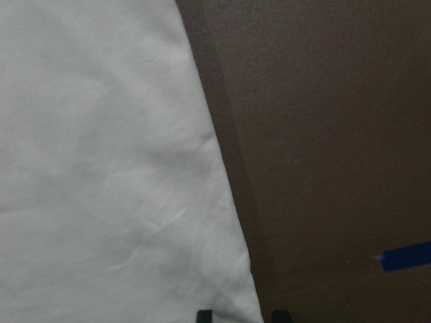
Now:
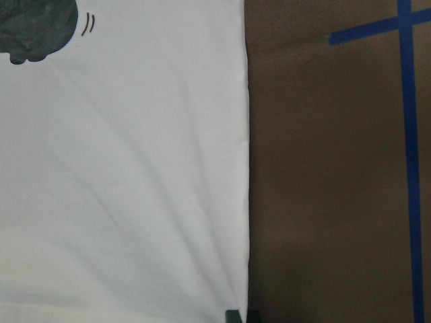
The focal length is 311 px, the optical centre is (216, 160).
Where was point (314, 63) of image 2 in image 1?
[359, 303]
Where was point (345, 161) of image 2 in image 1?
out of view
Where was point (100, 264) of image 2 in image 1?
out of view
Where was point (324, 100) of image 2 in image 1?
out of view
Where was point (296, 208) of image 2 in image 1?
out of view
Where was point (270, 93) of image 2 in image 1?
out of view
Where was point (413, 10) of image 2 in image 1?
out of view
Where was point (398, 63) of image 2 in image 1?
out of view
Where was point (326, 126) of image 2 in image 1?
out of view
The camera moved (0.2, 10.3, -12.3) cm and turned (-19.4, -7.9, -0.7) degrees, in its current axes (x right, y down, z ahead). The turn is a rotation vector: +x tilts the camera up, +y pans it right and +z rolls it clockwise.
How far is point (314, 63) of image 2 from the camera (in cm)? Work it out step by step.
In image 1: (359, 303)
Lens distortion: small
Without the rotation = (359, 303) rotated by (19.4, 7.9, 0.7) degrees = (397, 196)
Shift in y = 196 − 63 = 133 px
Pixels from centre = 196 − 160 = 36 px
Depth = (focal length × move down − pixels from centre × move ahead) ÷ shift = (311 × 10.3 − 36 × (-12.3)) ÷ 133 = (3203.3 − (-442.8)) ÷ 133 = 3646.1 ÷ 133 = 27.4 cm
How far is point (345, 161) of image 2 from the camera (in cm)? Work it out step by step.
In image 1: out of view, so can't triangulate
Estimated depth ≈ 29.0 cm
